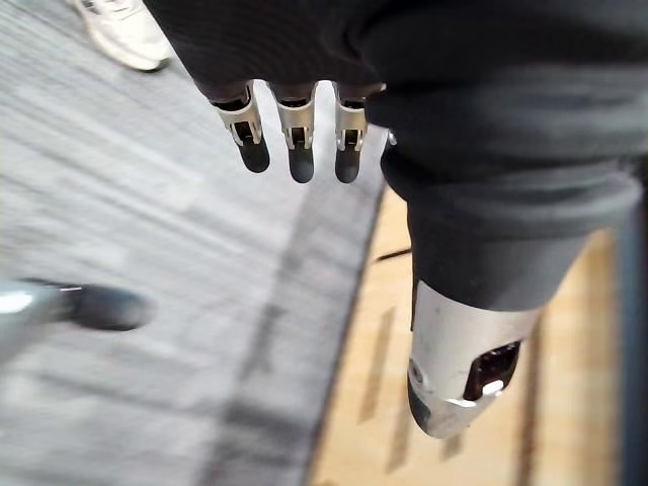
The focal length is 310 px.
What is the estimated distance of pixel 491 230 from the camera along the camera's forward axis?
6.1cm

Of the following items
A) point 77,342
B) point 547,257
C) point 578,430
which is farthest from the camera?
point 77,342

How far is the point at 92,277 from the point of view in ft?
1.813

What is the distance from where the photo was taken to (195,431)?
58.3cm

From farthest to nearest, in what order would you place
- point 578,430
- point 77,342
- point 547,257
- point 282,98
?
point 77,342 > point 578,430 > point 282,98 > point 547,257

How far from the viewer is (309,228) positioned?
794mm

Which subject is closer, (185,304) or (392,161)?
(392,161)

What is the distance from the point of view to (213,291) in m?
0.648

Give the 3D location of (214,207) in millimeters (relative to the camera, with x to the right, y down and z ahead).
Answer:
(-264, -101, 683)

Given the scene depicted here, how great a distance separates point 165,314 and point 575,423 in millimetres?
664

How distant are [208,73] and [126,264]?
614mm

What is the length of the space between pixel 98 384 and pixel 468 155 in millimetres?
679

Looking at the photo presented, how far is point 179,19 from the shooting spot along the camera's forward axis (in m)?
0.068

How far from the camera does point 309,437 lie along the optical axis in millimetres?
689

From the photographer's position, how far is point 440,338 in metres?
0.085

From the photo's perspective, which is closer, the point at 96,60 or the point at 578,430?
the point at 578,430

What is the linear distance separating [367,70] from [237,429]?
705 millimetres

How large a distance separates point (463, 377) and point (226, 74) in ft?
0.354

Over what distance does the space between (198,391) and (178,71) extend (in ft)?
2.275

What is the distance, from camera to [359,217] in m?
0.881

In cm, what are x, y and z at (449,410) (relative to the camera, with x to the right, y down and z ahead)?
(3.8, 5.1, 10.0)

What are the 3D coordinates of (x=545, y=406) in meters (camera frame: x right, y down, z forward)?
(0.277, 0.200, 0.399)

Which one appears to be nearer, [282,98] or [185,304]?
[282,98]
